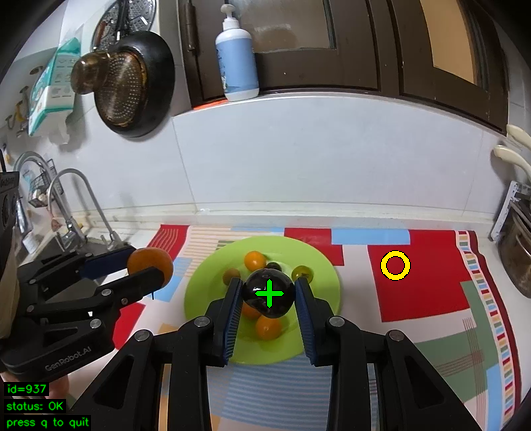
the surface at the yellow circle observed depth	28.6 centimeters.
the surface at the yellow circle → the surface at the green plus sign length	27.6 centimeters.
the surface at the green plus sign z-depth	10.5 centimeters.
